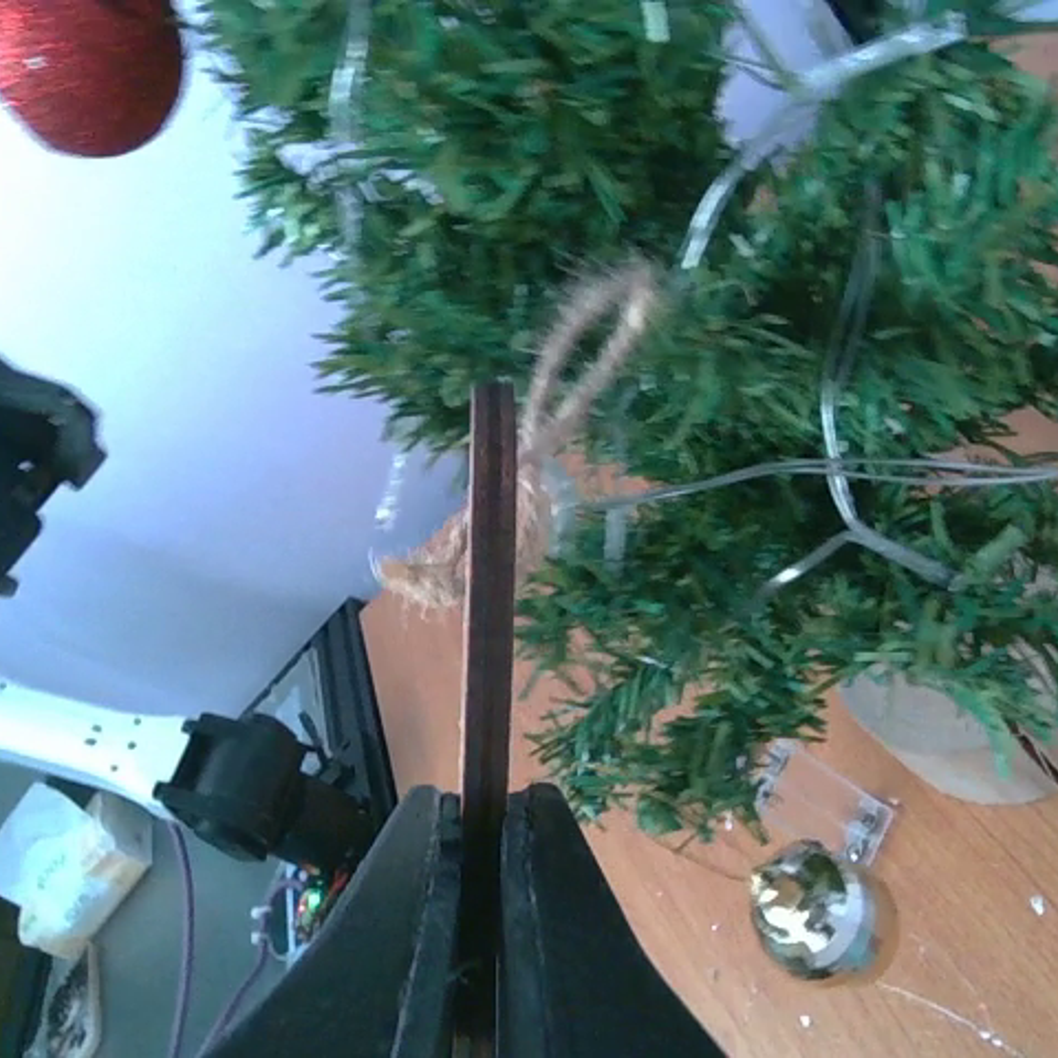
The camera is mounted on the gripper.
(1) If the gold bell at column 823, row 913 and the tree at column 538, row 144 swapped places, on which side of the tree at column 538, row 144 would the gold bell at column 823, row 913 then be in the image, right or left?
Solution: left
(2) If a vertical line is drawn on the image halfway between the gold bell at column 823, row 913 and the tree at column 538, row 144, is the gold bell at column 823, row 913 to its left or right?
Solution: right
(3) Ranking the objects by how close they appear to the image's bottom edge, closest first, does the gold bell at column 823, row 913 rank above the tree at column 538, row 144?
Solution: yes
